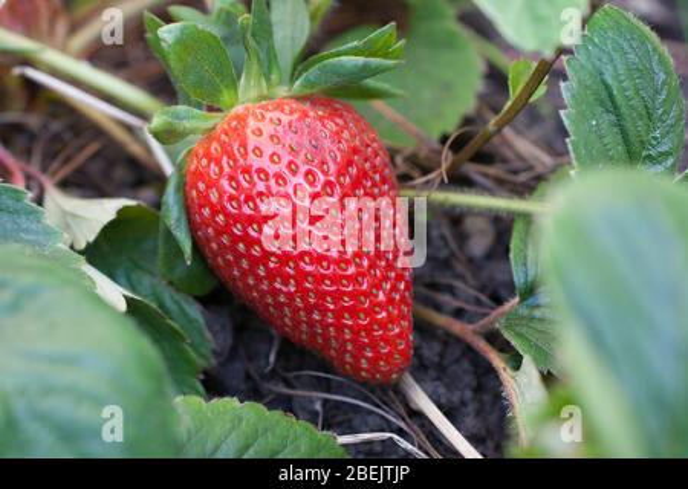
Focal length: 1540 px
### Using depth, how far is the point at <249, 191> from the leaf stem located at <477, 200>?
4.8 cm

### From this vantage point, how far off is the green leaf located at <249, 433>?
21.5 cm

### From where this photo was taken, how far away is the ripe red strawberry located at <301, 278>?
23.5 cm

